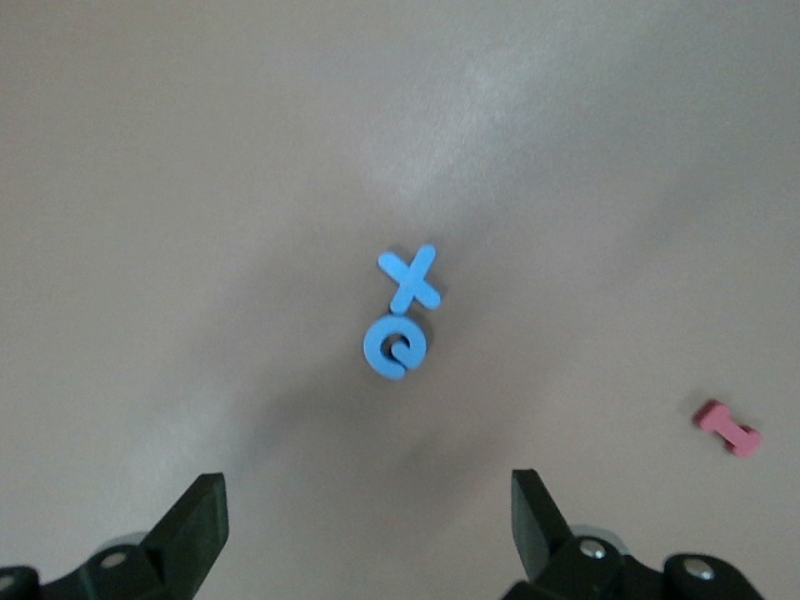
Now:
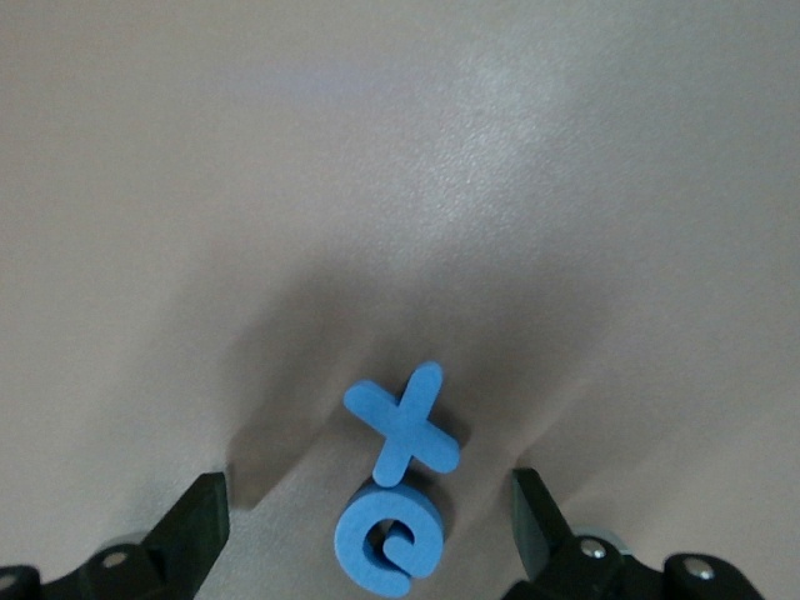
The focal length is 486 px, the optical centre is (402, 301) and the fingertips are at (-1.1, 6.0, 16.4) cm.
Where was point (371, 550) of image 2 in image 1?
[385, 351]
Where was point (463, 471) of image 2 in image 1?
[442, 314]
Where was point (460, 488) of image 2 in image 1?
[439, 323]
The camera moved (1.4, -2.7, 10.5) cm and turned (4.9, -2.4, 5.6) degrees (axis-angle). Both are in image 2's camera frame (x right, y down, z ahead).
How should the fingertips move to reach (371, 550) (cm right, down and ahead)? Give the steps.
Match in image 1: (385, 351)
Lens distortion: small
Without the rotation = (385, 351) rotated by (-4.9, 2.4, -5.6) degrees = (412, 394)
Disparity in y = 394 - 550 = -156 px
Pixels from centre = 394 - 301 = 93 px
Depth = (focal length × move down - pixels from centre × move ahead) / disparity = (486 × (-2.7) - 93 × 10.5) / (-156) = (-1312.2 - 976.5) / (-156) = -2288.7 / (-156) = 14.7 cm
Right of the camera = (x - centre x) × depth / focal length = (371 - 402) × 14.7 / 486 = -0.9 cm
Down from the camera = (y - centre y) × depth / focal length = (550 - 301) × 14.7 / 486 = 7.5 cm
From the fingertips = (right, down, depth) - fingertips = (-0.9, 7.5, 14.7) - (-1.1, 6.0, 16.4) = (0.2, 1.5, -1.7) cm
Between the fingers? maybe
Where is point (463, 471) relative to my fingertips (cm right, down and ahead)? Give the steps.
Match in image 1: (442, 314)
Lens distortion: small
Without the rotation = (442, 314) rotated by (-4.9, 2.4, -5.6) degrees = (466, 351)
Disparity in y = 351 - 471 = -120 px
Pixels from centre = 351 - 301 = 50 px
Depth = (focal length × move down - pixels from centre × move ahead) / disparity = (486 × (-2.7) - 50 × 10.5) / (-120) = (-1312.2 - 525) / (-120) = -1837.2 / (-120) = 15.3 cm
Right of the camera = (x - centre x) × depth / focal length = (463 - 402) × 15.3 / 486 = 1.9 cm
Down from the camera = (y - centre y) × depth / focal length = (471 - 301) × 15.3 / 486 = 5.4 cm
From the fingertips = (right, down, depth) - fingertips = (1.9, 5.4, 15.3) - (-1.1, 6.0, 16.4) = (3.0, -0.6, -1.1) cm
Between the fingers? maybe
